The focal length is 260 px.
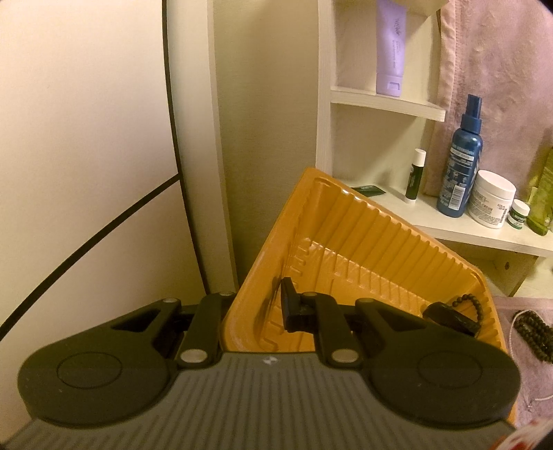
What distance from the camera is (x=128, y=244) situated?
33.1 cm

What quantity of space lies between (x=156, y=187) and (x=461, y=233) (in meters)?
0.465

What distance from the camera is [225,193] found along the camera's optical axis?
47.0cm

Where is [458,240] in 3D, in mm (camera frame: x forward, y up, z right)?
(288, -33, 264)

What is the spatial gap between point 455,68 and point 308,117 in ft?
0.813

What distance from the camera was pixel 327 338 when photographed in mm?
69

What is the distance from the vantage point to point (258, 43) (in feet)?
1.063

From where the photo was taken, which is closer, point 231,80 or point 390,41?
point 390,41

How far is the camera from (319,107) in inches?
10.53

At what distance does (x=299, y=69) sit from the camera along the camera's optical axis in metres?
0.333

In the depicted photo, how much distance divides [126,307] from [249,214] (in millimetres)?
285

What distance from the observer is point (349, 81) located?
0.322 metres

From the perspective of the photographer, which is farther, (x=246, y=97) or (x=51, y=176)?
(x=246, y=97)

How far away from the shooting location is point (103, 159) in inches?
10.59

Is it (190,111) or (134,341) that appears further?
(190,111)

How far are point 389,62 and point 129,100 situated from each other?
0.337 meters

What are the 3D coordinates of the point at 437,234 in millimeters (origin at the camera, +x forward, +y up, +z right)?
(296, -24, 228)
